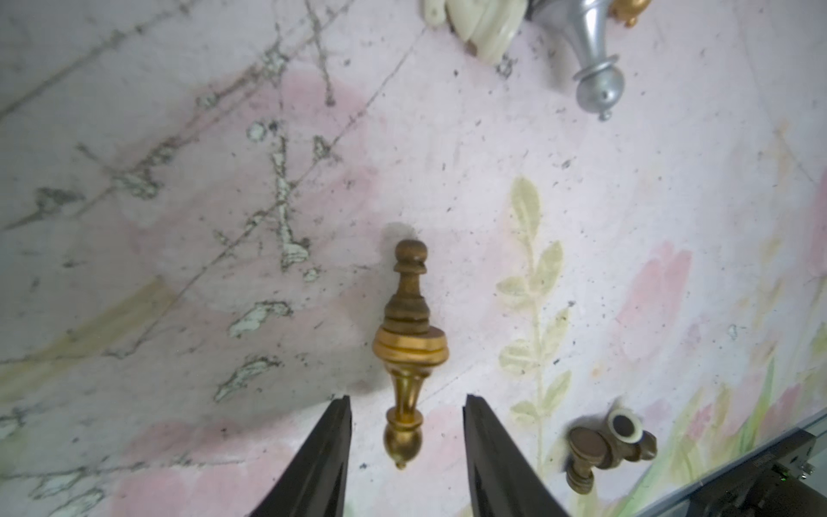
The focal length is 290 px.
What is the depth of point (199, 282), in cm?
8.2
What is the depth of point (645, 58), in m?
0.118
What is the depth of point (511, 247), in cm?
11.7
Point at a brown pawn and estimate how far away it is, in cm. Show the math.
Position in the image: (406, 286)
Endpoints: (397, 243), (421, 439)
Apparent span = √((421 - 397)² + (439 - 243)²) = 197 px
True span ≈ 6.3 cm
Depth = focal length · true span / apparent span = 290 · 6.3 / 197 = 9.3 cm
